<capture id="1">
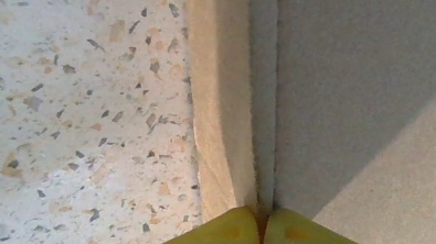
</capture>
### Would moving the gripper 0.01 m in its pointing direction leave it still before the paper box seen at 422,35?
yes

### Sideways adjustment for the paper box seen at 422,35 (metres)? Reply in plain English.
The side offset from the fingertips to the paper box seen at 422,35 works out to 0.034 m to the right.

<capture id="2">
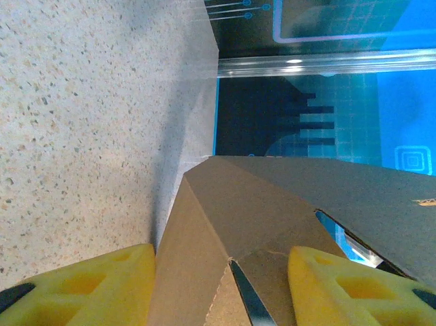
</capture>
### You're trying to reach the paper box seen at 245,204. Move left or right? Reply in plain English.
To reach the paper box seen at 245,204, the hand has to go right.

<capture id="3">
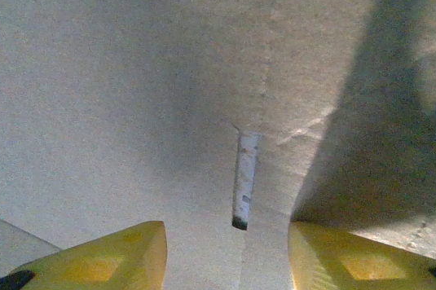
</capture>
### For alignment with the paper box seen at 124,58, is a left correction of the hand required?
yes

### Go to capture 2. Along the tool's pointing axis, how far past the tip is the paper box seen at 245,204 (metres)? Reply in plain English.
The forward distance from the fingertips along the tool axis to the paper box seen at 245,204 is 0.056 m.

